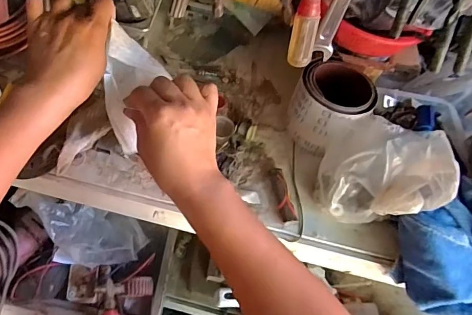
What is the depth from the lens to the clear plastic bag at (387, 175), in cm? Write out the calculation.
Edge pixels: (316, 174), (460, 173)
Real size across the view ≈ 18.0 cm
Size in the image = √((460 - 316)² + (174 - 173)²) = 144 px
Focal length ≈ 390 px
Depth = focal length × real size / size in the image = 390 × 18.0 / 144 = 48.8 cm
